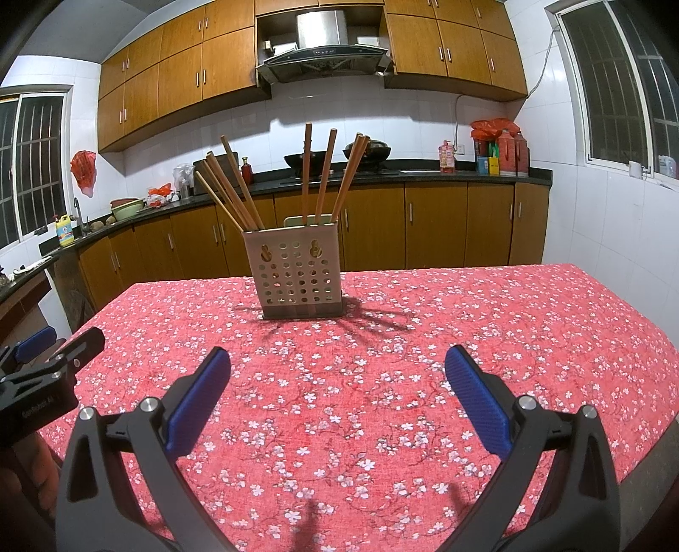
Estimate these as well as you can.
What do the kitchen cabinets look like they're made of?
Wood
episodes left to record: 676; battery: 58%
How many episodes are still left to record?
There are 676 episodes left to record.
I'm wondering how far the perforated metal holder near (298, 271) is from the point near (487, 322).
About 0.9 feet
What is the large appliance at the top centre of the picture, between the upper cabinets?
A range hood
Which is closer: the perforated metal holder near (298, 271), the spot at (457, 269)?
The perforated metal holder near (298, 271)
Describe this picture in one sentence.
A kitchen with wooden cabinets is seen over a table with a red floral cloth, where a holder full of chopsticks stands in front of a gripper's open jaws.
